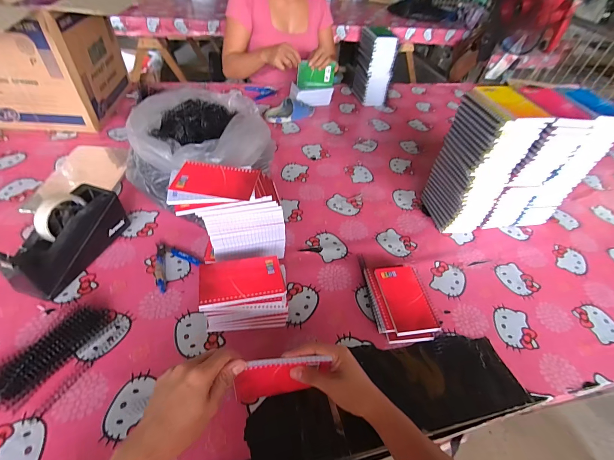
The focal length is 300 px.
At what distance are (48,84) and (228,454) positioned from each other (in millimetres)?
959

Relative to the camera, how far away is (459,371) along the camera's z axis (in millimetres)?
493

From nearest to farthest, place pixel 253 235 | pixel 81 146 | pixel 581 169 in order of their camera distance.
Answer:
pixel 253 235
pixel 581 169
pixel 81 146

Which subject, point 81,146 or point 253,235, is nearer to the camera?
point 253,235

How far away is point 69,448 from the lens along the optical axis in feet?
1.28

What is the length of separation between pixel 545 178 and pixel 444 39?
2173mm

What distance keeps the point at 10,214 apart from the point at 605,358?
1.21 meters

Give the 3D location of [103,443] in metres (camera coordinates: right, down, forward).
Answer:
(-0.264, 0.278, 0.395)

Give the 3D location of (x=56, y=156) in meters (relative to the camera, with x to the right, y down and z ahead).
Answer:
(-0.658, -0.192, 0.812)

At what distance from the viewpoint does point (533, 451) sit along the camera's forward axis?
121.9cm

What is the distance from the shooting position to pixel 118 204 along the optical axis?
1.983 ft

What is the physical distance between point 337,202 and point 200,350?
0.45 metres

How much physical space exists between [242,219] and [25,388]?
1.243ft

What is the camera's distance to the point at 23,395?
419 mm

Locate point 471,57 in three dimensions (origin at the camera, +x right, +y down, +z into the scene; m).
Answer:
(1.160, -1.214, 2.139)

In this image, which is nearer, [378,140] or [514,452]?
[378,140]

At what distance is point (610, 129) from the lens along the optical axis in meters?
0.56

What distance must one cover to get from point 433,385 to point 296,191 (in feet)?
1.69

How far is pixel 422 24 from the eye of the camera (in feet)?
7.65

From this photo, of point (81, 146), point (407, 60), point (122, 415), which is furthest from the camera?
point (407, 60)

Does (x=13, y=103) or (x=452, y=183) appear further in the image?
(x=13, y=103)

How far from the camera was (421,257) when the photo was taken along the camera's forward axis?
66.0cm

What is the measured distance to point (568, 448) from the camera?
1246 mm
